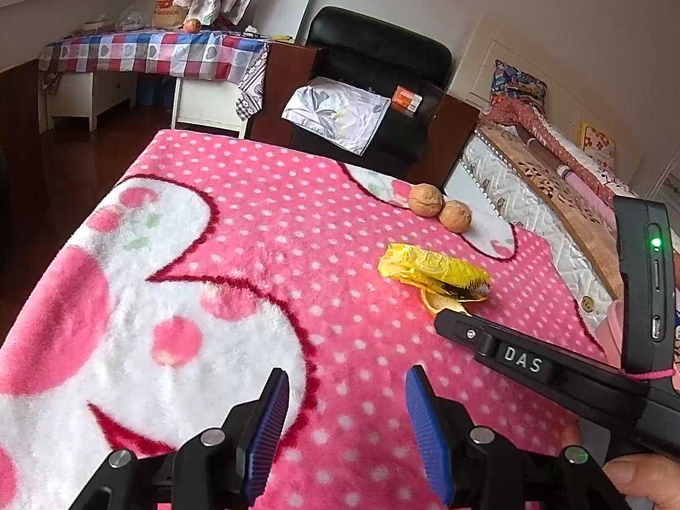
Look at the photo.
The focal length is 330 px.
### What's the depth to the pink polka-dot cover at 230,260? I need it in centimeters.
20.9 cm.

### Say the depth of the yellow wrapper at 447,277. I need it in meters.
0.228 m.

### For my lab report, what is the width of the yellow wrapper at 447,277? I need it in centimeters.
2.9 cm.

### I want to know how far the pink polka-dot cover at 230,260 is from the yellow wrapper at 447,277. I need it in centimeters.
15.3 cm.

